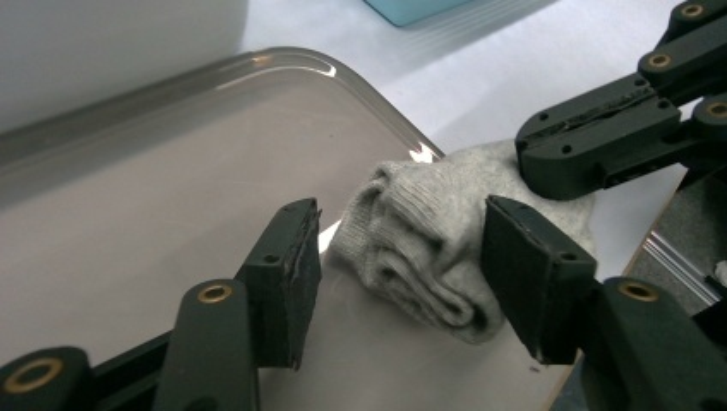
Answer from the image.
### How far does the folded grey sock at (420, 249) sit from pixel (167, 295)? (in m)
0.073 meters or so.

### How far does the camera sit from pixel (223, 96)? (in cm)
14.6 centimeters.

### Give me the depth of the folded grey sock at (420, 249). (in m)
About 0.091 meters from the camera.

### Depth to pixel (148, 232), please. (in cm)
It's roughly 11.3 centimeters from the lens.

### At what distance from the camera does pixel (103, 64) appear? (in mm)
About 117 millimeters from the camera.

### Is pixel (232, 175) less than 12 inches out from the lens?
Yes

